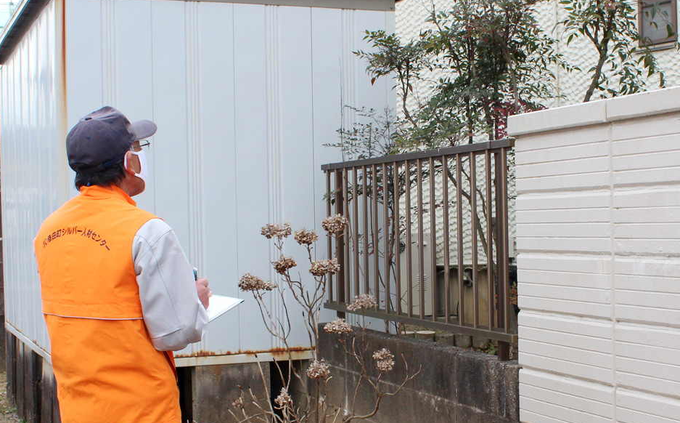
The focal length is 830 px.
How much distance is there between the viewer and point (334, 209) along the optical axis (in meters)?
5.70

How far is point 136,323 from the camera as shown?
98.4 inches

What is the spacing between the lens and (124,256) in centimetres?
246

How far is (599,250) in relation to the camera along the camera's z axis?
3213mm

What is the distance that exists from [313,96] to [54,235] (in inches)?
137

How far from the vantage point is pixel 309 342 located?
575 centimetres

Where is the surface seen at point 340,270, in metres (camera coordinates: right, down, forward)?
(0.00, 0.39, 5.47)

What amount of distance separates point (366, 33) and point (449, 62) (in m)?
0.58

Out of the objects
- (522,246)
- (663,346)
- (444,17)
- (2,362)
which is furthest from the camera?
(2,362)

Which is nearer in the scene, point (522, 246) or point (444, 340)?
point (522, 246)

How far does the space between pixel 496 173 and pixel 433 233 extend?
2.27 ft

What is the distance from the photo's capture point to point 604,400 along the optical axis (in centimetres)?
320

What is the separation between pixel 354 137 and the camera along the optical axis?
588 centimetres

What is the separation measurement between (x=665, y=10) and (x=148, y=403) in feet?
20.9

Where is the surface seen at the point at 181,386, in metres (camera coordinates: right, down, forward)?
(-1.14, 1.26, 5.97)

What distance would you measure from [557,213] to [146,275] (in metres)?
1.77

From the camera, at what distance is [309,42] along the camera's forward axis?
588 centimetres

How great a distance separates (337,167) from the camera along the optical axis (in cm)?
551

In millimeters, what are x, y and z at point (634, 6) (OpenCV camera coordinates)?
(2668, -1857, 7481)

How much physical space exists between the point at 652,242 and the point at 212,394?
3422 mm

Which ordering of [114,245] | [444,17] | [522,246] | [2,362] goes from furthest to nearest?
[2,362], [444,17], [522,246], [114,245]

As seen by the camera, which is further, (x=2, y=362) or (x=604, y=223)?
(x=2, y=362)
